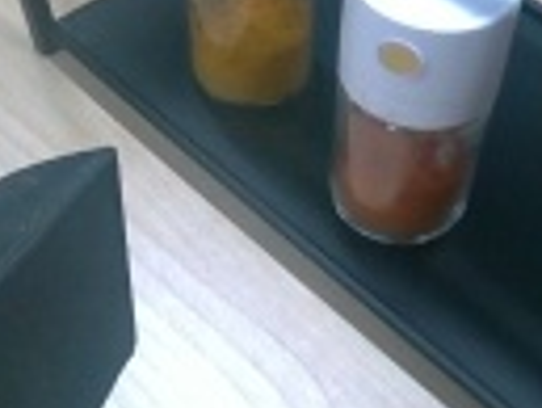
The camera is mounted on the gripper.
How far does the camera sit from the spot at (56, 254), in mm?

86 millimeters

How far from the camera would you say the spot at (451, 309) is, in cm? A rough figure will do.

43 centimeters

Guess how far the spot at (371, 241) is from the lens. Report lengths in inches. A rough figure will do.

18 inches

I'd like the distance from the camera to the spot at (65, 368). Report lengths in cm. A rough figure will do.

9 centimeters

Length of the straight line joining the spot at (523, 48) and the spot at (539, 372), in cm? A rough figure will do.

21 centimeters

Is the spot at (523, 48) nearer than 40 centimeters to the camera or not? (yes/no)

no

